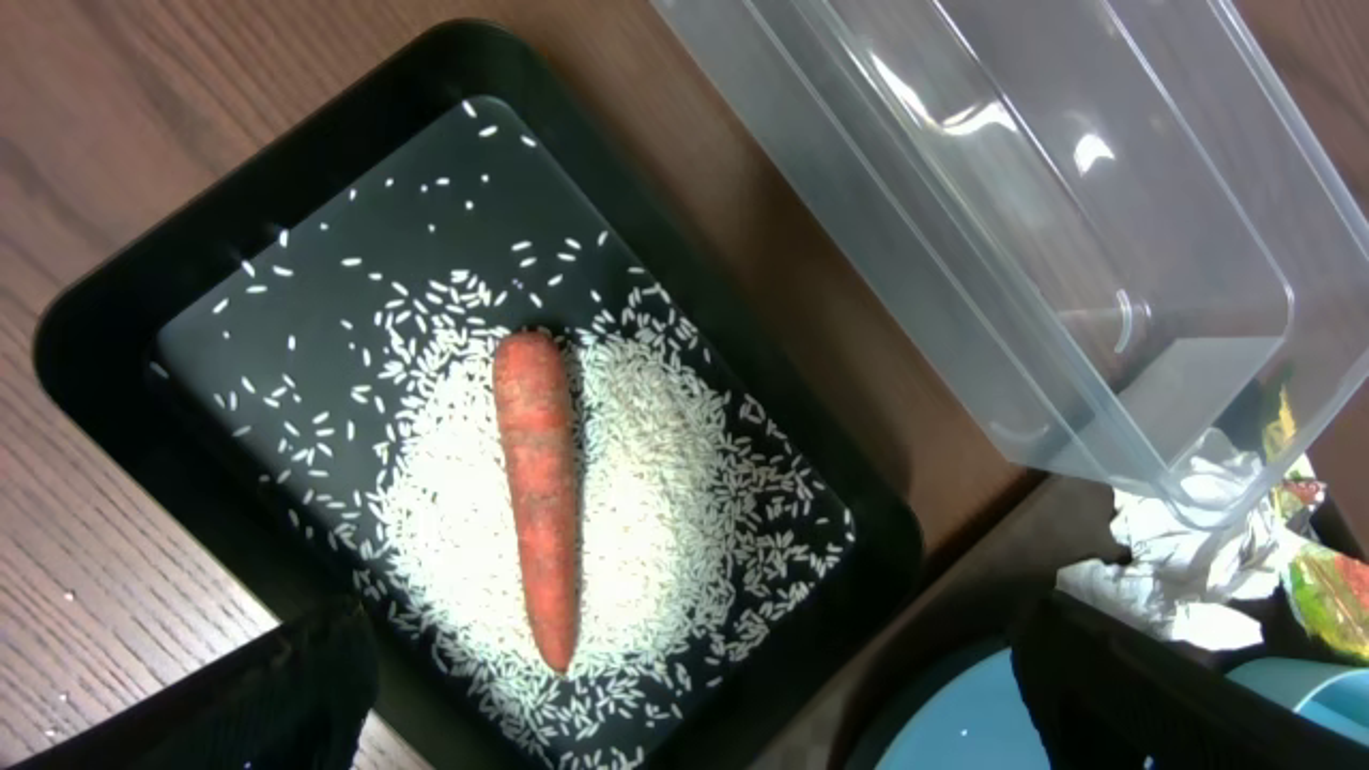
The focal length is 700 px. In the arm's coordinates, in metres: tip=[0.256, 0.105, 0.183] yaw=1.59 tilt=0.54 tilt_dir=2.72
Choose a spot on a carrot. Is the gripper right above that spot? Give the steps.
Carrot: pixel (529, 373)
Spot straight below the gripper: (571, 485)
Offset right in the image ≈ -0.016 m
Offset up in the image ≈ 0.042 m
Image right, in the arm's axes = (cos(yaw), sin(yaw)) = (cos(1.59), sin(1.59)) = (-0.019, 1.000)
Image up, in the arm's axes = (-sin(yaw), cos(yaw)) = (-1.000, -0.019)
Move = offset right × image right + offset up × image up = -0.016 × (-0.019, 1.000) + 0.042 × (-1.000, -0.019) = (-0.042, -0.017) m
Goal = tip + move = (0.256, 0.105) + (-0.042, -0.017) = (0.214, 0.088) m
Distance to move = √((-0.042)² + (-0.017)²) = 0.045 m
Lined up (within 0.02 m)? 0.045 ≥ 0.02, so no
